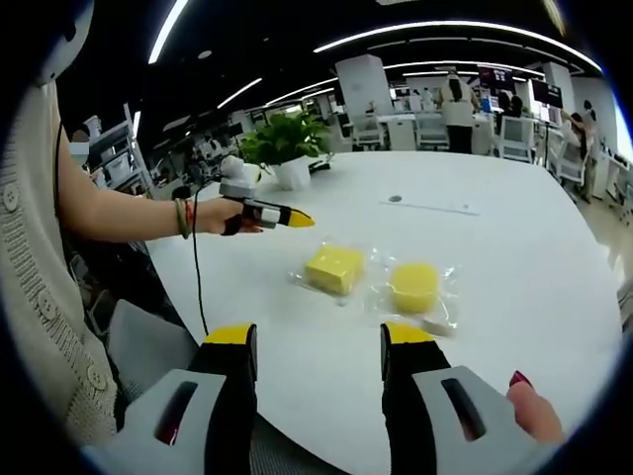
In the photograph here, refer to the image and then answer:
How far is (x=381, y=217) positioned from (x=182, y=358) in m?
0.542

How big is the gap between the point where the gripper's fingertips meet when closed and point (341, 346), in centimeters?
17.5

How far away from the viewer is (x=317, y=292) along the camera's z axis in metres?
0.368

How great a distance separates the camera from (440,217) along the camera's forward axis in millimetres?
452

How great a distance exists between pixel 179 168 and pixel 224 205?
5.893 metres

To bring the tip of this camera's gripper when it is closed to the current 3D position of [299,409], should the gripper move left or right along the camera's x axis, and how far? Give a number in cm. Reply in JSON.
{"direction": "left", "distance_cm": 3.5}

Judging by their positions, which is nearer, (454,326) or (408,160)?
(454,326)

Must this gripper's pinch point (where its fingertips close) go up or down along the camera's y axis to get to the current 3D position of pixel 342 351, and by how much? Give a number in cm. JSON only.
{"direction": "down", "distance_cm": 10.9}

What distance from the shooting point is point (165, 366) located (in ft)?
0.655

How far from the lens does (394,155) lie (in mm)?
985

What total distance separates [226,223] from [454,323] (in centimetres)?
41.7

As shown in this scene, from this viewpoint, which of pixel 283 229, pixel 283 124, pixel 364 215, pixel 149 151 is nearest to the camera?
pixel 364 215

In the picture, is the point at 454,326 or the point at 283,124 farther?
the point at 283,124

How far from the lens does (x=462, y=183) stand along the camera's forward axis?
1.854 ft

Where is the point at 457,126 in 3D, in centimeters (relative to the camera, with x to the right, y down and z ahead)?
(177.7, -137.3, 196.0)

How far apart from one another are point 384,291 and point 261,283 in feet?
0.820

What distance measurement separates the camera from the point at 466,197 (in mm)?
490

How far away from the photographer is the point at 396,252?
39.8 centimetres

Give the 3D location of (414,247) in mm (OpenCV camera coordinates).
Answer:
(198, 28, 394)

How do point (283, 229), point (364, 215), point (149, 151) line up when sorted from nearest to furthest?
1. point (364, 215)
2. point (283, 229)
3. point (149, 151)

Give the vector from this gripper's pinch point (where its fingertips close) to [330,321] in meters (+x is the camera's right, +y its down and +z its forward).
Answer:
(0.009, 0.082, 0.181)

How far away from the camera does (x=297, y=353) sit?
272 millimetres

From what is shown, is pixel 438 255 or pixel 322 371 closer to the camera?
pixel 322 371

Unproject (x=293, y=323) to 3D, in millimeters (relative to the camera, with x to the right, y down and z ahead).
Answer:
(-41, 147, 322)

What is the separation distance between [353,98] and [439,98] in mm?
3105

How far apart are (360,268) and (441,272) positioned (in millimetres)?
150

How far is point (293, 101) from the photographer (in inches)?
190.61
